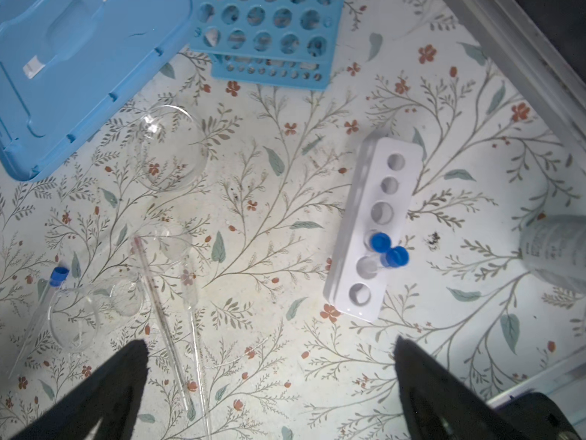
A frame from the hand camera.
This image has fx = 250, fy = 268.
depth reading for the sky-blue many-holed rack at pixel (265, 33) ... 8.6 in.
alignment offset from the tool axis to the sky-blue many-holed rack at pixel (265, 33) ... Left by 0.1 in; up by 4.6 in.
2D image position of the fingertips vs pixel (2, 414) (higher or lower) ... Higher.
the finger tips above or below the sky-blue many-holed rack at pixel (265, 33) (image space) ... Below.
